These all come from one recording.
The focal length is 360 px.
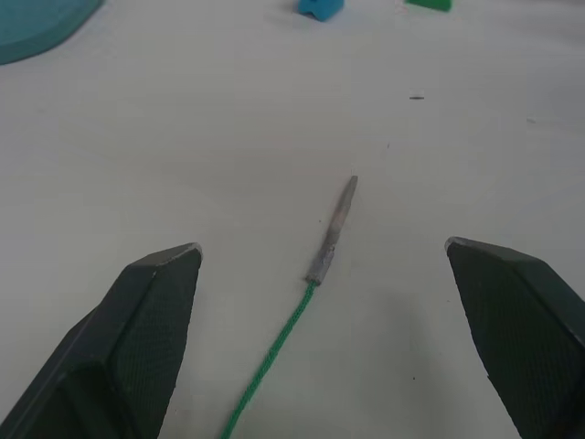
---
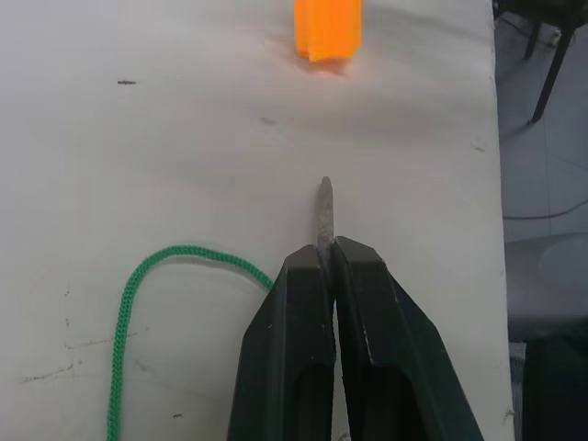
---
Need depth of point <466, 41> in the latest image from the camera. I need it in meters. 0.225 metres
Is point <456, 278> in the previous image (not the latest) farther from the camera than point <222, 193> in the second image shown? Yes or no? no
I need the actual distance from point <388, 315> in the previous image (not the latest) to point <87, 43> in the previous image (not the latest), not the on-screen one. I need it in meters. 0.239 metres
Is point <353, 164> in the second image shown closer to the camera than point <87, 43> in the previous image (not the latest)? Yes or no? yes
